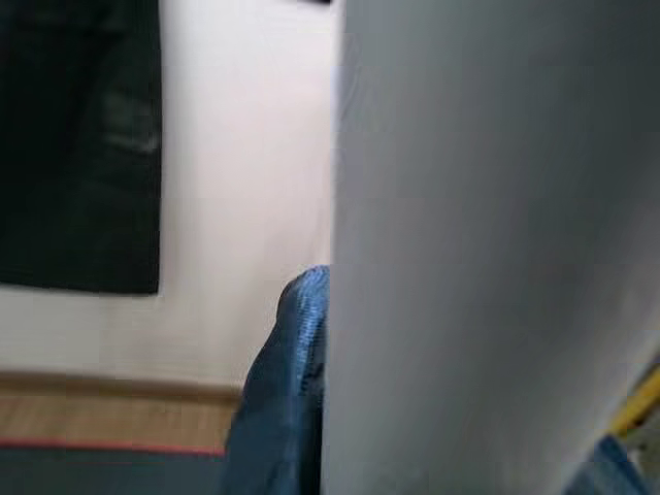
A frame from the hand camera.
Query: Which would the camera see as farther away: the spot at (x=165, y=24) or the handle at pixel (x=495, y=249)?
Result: The spot at (x=165, y=24).
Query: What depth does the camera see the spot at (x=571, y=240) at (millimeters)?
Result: 46 millimetres.
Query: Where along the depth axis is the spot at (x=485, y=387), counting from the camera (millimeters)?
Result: 51 millimetres.
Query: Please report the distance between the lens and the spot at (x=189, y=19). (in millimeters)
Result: 451 millimetres.
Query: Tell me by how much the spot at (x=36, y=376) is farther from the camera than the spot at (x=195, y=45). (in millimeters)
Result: 308 millimetres.
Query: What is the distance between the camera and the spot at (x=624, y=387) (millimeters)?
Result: 55 millimetres.
